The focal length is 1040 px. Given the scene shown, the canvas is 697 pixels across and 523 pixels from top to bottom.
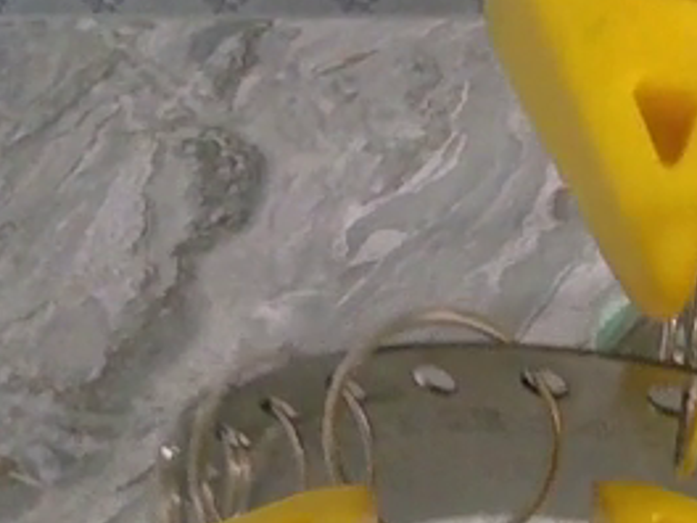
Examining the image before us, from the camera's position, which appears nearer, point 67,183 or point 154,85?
point 67,183

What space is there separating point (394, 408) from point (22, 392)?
1.561 feet

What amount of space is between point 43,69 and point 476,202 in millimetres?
368

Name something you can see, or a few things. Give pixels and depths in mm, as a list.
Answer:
- flat metal strip [624,431]: 106 mm

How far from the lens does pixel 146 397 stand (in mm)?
533

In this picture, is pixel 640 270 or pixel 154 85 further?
pixel 154 85

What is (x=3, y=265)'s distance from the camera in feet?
2.056

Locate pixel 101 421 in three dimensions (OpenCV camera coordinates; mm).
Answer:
(-118, 76, 527)

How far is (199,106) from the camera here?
0.705 metres

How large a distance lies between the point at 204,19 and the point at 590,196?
2.404 ft

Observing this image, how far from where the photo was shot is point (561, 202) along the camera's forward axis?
1.873ft

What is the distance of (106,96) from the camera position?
0.737m

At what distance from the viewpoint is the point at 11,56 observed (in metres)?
0.798

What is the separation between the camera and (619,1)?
73 mm

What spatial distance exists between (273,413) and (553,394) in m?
0.031

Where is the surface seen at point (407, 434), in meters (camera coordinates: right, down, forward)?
(0.006, 0.018, 0.112)

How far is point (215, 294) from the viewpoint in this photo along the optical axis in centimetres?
57.6
